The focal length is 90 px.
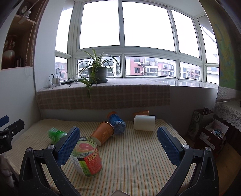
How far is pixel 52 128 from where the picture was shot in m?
0.317

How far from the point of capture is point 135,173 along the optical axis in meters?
0.202

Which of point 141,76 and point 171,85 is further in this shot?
point 141,76

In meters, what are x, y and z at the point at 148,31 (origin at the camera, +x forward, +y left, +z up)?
(1.067, -0.443, 1.044)

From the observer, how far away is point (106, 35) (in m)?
1.064

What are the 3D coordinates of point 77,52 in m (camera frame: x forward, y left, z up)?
(1.074, 0.565, 0.663)

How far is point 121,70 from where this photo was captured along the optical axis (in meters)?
1.202

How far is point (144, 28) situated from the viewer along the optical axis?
1050mm

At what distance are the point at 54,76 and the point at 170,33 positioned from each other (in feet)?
5.743

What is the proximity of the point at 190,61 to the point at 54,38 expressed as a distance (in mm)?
1981

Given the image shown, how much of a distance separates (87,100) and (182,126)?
73.6 cm

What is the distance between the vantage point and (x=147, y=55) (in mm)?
1148

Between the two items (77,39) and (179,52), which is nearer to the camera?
(77,39)

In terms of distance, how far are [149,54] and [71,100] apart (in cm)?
114.4

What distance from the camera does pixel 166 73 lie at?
126.0 cm

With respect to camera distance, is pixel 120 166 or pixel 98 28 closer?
pixel 120 166

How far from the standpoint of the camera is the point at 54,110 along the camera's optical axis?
527 mm
